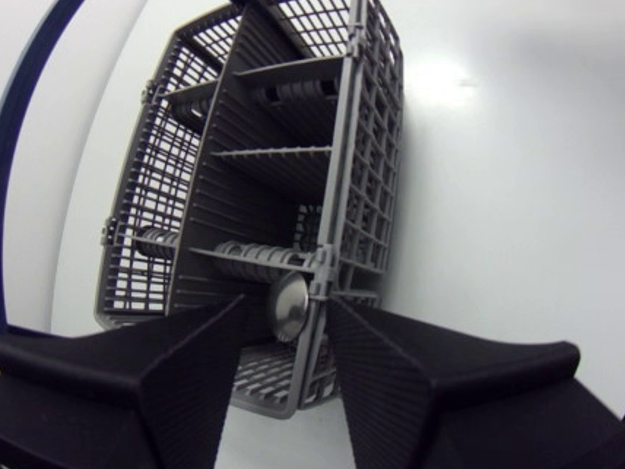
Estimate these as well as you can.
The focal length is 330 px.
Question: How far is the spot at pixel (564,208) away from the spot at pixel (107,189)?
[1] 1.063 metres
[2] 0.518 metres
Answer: [2] 0.518 metres

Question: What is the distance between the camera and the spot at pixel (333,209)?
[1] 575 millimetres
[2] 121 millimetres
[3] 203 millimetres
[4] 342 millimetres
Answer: [2] 121 millimetres

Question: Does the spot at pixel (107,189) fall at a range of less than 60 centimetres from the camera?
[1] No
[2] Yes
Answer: [2] Yes

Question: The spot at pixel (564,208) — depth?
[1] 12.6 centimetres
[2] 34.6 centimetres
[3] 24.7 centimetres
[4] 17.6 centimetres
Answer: [4] 17.6 centimetres

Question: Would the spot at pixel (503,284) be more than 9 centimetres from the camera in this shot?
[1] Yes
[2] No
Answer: [1] Yes

